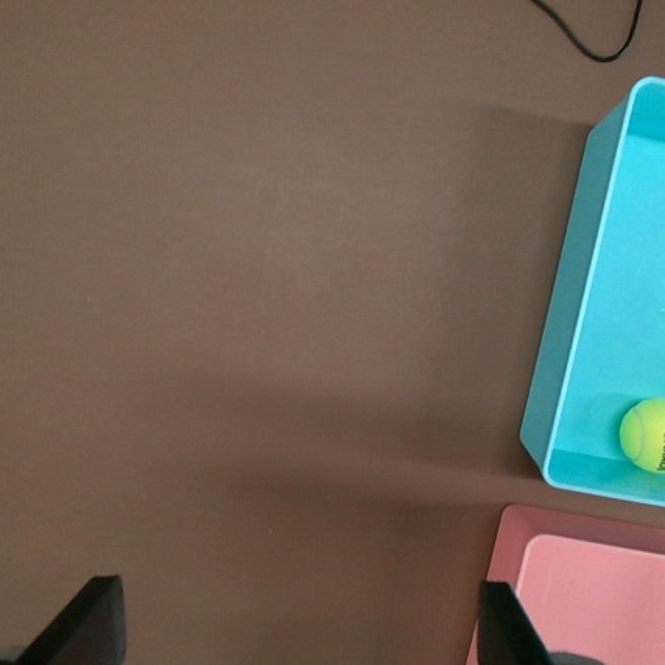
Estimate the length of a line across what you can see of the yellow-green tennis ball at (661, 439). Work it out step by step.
Actual size ≈ 6.6 cm
Endpoints: (661, 399), (661, 472)
Size in pixels = 472 - 399 = 73 px
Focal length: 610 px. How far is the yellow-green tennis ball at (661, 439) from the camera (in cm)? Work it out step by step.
Distance from the camera = focal length × actual size / size in pixels = 610 × 6.6 / 73 = 55.2 cm
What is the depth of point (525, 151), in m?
0.55
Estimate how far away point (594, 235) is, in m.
0.48
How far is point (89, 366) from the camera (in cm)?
56.9
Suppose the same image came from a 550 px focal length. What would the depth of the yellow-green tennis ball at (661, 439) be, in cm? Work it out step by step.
Distance from the camera = focal length × actual size / size in pixels = 550 × 6.6 / 73 = 49.7 cm
